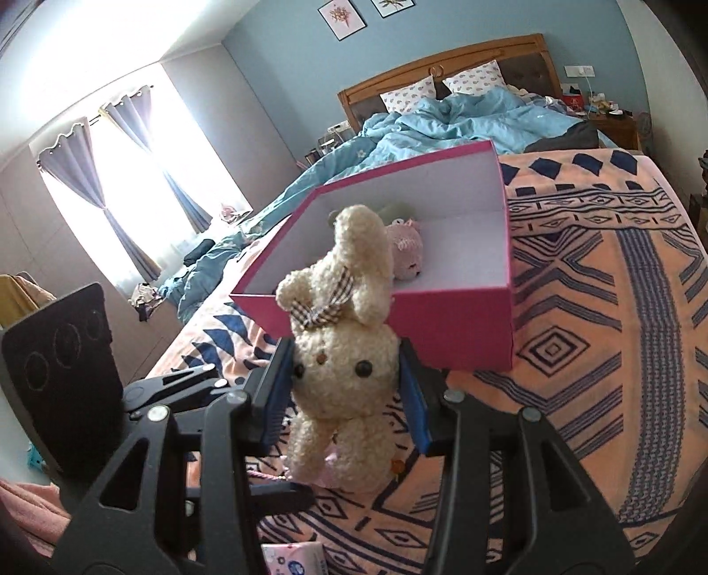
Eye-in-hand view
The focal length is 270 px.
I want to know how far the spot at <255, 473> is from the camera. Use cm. around 21.7 cm
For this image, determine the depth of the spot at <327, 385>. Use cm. around 9.8 cm
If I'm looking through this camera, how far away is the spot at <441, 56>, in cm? around 138.9 cm
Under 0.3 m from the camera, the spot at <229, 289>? no
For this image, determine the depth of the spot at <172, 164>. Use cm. around 204.5 cm
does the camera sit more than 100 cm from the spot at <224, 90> yes
